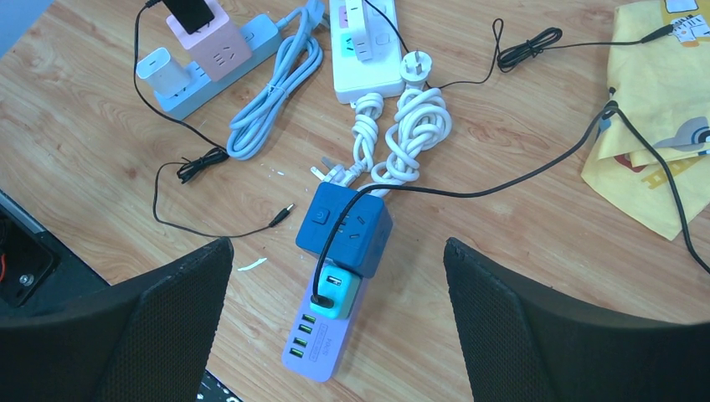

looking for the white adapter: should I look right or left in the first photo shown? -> left
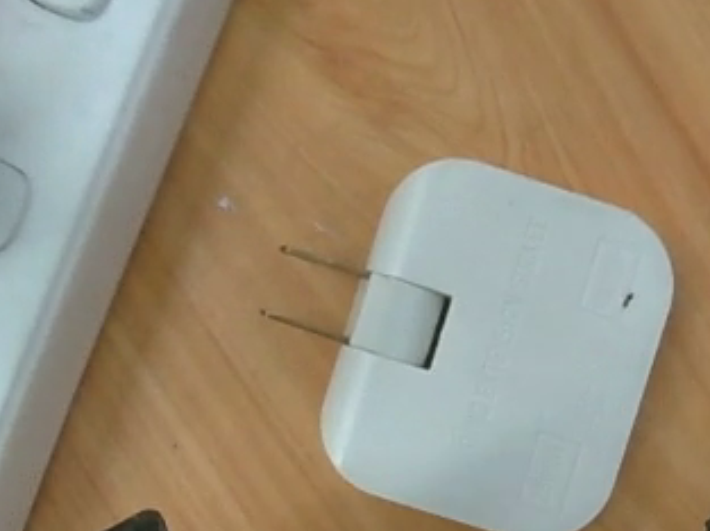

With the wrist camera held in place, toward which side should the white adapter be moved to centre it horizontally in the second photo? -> left
